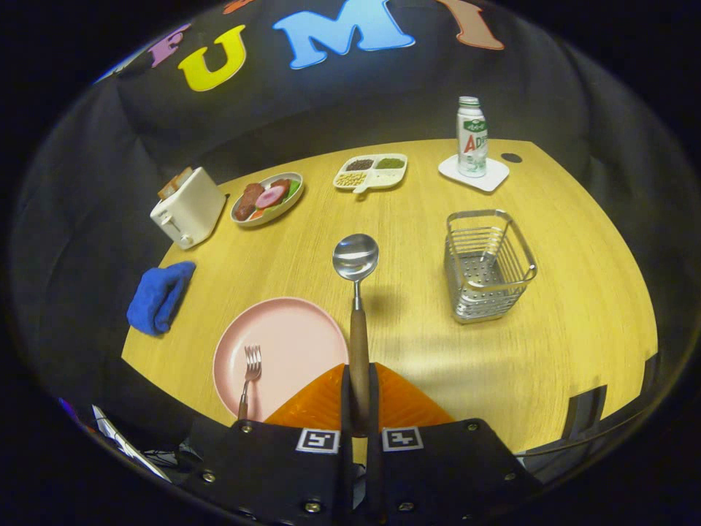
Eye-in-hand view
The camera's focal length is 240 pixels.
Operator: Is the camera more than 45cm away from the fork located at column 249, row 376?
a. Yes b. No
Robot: b
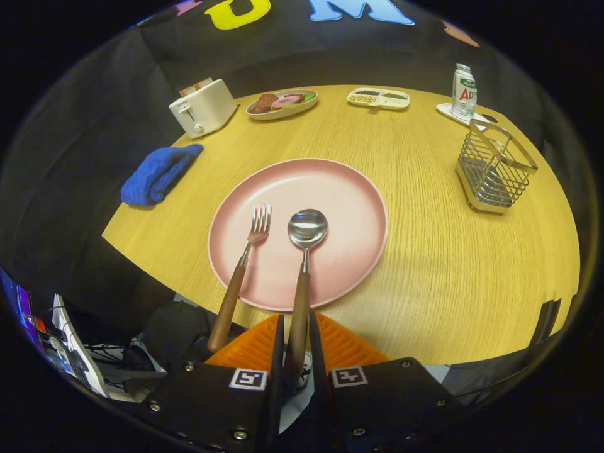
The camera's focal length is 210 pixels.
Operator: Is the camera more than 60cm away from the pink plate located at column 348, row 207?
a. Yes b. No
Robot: b
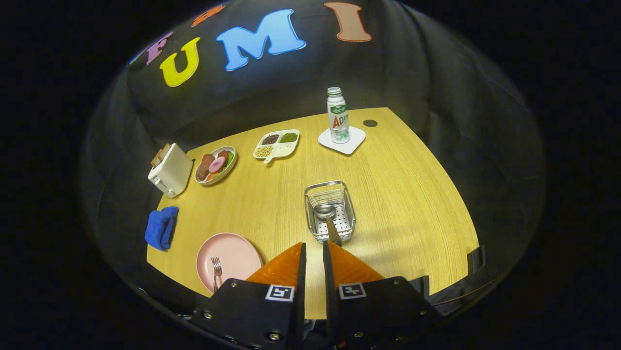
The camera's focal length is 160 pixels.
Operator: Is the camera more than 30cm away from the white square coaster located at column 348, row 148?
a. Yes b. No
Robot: a
